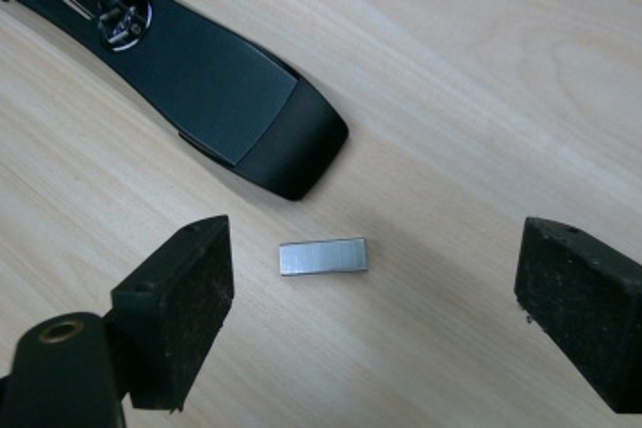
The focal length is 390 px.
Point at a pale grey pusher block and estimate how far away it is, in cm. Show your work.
Pixel: (339, 254)
Opposite edges: (280, 260), (367, 254)
Apparent size = sqrt((367 - 280)**2 + (260 - 254)**2) = 87 px
Physical size ~ 3.4 cm
Distance = focal length * physical size / apparent size = 390 * 3.4 / 87 = 15.2 cm
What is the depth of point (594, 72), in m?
0.15
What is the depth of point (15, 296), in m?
0.18
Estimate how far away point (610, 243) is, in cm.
14.6
